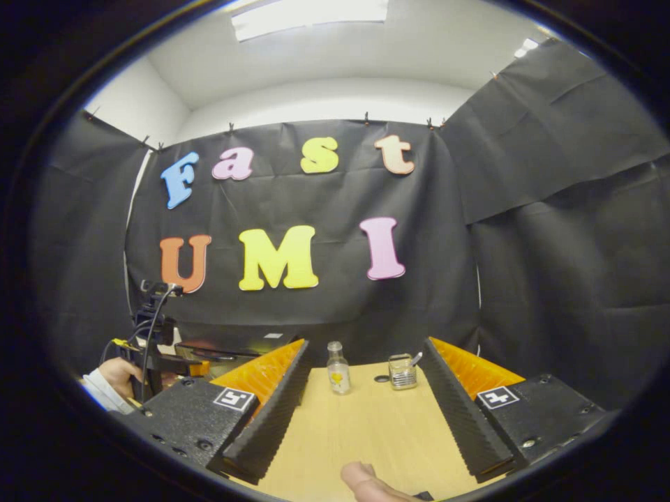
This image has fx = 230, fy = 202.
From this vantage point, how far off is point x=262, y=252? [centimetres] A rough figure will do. 97
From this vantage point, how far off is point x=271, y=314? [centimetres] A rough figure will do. 91
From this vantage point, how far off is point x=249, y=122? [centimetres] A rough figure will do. 119
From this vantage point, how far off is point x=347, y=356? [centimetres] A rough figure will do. 88
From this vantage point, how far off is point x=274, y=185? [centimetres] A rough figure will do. 103
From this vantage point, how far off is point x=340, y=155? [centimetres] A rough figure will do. 106
